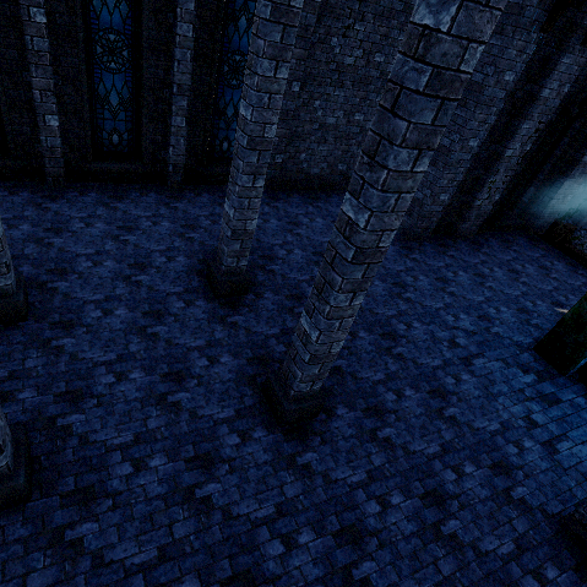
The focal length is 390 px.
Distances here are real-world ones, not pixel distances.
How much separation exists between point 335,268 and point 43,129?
8234 mm

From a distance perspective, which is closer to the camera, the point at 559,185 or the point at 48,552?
the point at 48,552

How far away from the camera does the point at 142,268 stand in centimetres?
794

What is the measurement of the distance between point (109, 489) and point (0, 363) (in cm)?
265

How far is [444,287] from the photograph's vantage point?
10.5 m

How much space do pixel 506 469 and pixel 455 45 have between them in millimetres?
6108

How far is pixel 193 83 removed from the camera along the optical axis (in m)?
9.88

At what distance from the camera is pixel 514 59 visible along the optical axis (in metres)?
9.54

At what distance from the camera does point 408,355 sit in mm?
8003

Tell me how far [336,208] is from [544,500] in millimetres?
9084

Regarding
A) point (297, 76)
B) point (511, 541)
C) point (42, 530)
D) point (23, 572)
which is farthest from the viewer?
point (297, 76)

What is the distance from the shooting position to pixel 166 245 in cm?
879

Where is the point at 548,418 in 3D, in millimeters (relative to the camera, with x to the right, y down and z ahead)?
(4732, 2375, 7678)

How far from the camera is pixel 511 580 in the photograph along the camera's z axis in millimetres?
5064

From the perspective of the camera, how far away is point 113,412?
17.4 feet

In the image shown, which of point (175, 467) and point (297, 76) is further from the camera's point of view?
point (297, 76)

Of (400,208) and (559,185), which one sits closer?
(400,208)

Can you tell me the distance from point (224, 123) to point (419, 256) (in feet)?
21.8

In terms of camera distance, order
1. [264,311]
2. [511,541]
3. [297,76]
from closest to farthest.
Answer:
[511,541] < [264,311] < [297,76]

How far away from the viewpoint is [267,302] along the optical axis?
26.8 feet

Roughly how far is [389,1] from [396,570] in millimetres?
12441

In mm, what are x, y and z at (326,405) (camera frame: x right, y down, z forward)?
(523, 1864, 6460)

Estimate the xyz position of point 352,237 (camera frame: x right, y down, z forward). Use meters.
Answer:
(0.59, -0.57, 4.15)
